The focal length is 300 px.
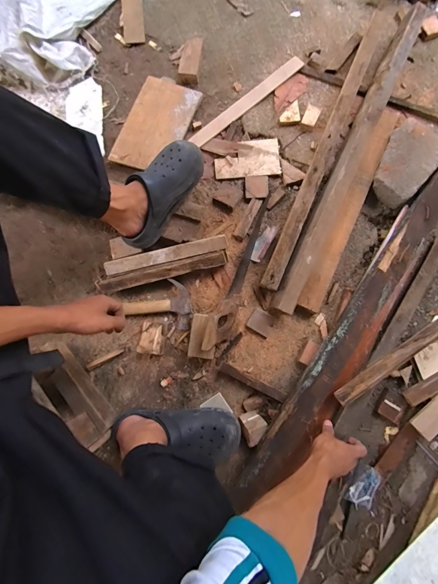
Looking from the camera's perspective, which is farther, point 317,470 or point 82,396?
point 82,396

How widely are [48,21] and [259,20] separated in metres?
0.593

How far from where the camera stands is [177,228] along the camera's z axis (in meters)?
0.741

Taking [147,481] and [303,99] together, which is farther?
[303,99]

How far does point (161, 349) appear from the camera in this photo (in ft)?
2.371

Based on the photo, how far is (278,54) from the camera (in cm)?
81.1

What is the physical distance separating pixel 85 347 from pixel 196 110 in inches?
27.27

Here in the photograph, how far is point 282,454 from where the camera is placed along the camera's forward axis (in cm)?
65.3

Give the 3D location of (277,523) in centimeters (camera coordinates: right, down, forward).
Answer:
(6.9, 26.7, 36.2)

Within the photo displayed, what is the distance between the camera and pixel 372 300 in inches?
25.69

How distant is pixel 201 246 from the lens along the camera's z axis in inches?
27.98

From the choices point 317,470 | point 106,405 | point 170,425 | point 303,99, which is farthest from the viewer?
point 303,99

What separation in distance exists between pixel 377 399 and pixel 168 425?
0.477m

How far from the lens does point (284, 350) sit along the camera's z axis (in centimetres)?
72.5

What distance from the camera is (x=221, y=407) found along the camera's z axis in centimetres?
71.6

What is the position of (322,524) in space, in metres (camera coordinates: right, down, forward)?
(0.218, 0.484, 0.649)

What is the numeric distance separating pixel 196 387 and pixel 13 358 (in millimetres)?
420

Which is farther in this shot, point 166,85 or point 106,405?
point 166,85

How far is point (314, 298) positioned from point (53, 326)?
0.525 meters

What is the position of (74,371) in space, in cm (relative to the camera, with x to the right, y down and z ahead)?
(-32.1, 17.5, 69.8)

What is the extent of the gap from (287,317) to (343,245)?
222 millimetres

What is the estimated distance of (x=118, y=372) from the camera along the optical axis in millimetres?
749

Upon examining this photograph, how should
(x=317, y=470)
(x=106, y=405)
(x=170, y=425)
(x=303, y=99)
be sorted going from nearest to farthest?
(x=317, y=470)
(x=170, y=425)
(x=106, y=405)
(x=303, y=99)
